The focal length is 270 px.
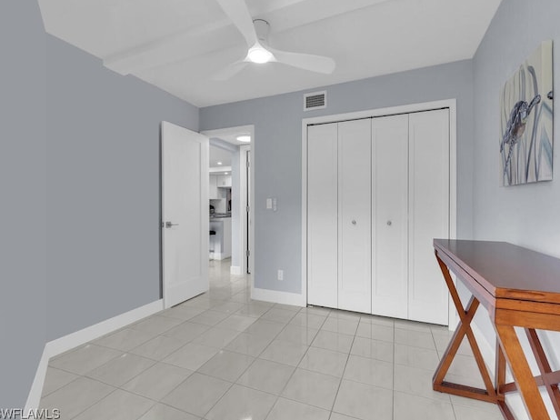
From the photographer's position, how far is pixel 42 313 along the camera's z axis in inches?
77.1

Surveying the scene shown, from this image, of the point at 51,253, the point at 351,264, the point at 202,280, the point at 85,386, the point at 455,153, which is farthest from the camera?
the point at 202,280

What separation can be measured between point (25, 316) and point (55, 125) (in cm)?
144

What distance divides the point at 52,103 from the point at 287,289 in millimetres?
2864

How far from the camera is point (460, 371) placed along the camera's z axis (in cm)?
196

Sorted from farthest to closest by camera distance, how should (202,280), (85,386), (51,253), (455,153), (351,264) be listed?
(202,280)
(351,264)
(455,153)
(51,253)
(85,386)

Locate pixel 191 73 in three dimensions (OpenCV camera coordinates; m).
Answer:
(-0.91, -1.41, 2.81)

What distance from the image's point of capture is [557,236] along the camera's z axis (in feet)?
3.91

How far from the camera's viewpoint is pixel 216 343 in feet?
7.88

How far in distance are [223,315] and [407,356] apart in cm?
185

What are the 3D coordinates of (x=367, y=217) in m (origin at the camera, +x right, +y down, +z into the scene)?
(0.94, 0.08, 2.92)

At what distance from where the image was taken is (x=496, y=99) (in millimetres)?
1893

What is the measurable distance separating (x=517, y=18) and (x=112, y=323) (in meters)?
3.82

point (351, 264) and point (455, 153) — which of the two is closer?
point (455, 153)

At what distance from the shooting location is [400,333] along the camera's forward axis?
2578mm

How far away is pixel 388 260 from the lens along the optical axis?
2849 mm

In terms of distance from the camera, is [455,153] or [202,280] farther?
[202,280]

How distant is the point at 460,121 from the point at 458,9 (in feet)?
3.22

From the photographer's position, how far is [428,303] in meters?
2.72

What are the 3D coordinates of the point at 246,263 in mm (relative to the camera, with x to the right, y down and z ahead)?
(-582, 933, 4817)

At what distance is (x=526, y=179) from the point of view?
1409mm

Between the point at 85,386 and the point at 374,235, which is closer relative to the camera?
the point at 85,386

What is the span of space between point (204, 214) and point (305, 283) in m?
1.64
